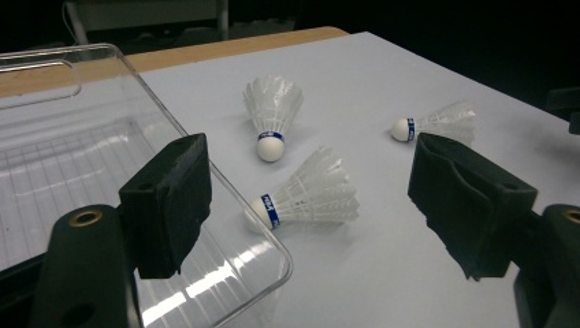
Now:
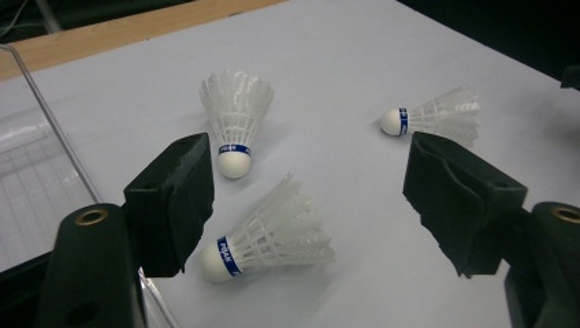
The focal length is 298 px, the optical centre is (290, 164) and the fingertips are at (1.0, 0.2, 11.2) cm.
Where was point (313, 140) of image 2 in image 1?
[335, 140]
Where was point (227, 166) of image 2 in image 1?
[266, 148]
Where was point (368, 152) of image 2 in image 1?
[381, 152]
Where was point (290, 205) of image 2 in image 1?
[323, 165]
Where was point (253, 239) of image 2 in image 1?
[292, 194]
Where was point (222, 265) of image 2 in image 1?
[264, 215]
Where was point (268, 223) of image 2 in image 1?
[305, 180]
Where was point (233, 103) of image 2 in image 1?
[272, 100]
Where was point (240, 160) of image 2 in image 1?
[277, 144]
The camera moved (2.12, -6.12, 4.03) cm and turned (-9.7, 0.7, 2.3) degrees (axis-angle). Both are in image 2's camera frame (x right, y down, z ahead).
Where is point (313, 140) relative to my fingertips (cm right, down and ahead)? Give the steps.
In image 1: (335, 140)
Lens distortion: small
Without the rotation = (335, 140) rotated by (9.7, -0.7, -2.3) degrees = (330, 86)
Shift in y = 86 - 140 = -54 px
Pixels from centre = 86 - 164 = -78 px
Depth = (focal length * move down - pixels from centre * move ahead) / shift = (298 * (-6.12) - (-78) * 4.03) / (-54) = (-1823.76 - (-314.34)) / (-54) = -1509.42 / (-54) = 28.0 cm
Right of the camera = (x - centre x) * depth / focal length = (313 - 290) * 28.0 / 298 = 2.2 cm
Down from the camera = (y - centre y) * depth / focal length = (140 - 164) * 28.0 / 298 = -2.3 cm
Offset = (right, down, depth) - fingertips = (2.2, -2.3, 28.0) - (1.0, 0.2, 11.2) = (1.2, -2.5, 16.8) cm
Would closing now pinch that exact spot? no
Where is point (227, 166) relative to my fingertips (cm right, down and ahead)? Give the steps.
In image 1: (266, 148)
Lens distortion: small
Without the rotation = (266, 148) rotated by (9.7, -0.7, -2.3) degrees = (260, 97)
Shift in y = 97 - 166 = -69 px
Pixels from centre = 97 - 164 = -67 px
Depth = (focal length * move down - pixels from centre * move ahead) / shift = (298 * (-6.12) - (-67) * 4.03) / (-69) = (-1823.76 - (-270.01)) / (-69) = -1553.75 / (-69) = 22.5 cm
Right of the camera = (x - centre x) * depth / focal length = (227 - 290) * 22.5 / 298 = -4.8 cm
Down from the camera = (y - centre y) * depth / focal length = (166 - 164) * 22.5 / 298 = 0.2 cm
Offset = (right, down, depth) - fingertips = (-4.8, 0.2, 22.5) - (1.0, 0.2, 11.2) = (-5.8, 0.0, 11.3) cm
Would closing now pinch that exact spot? no
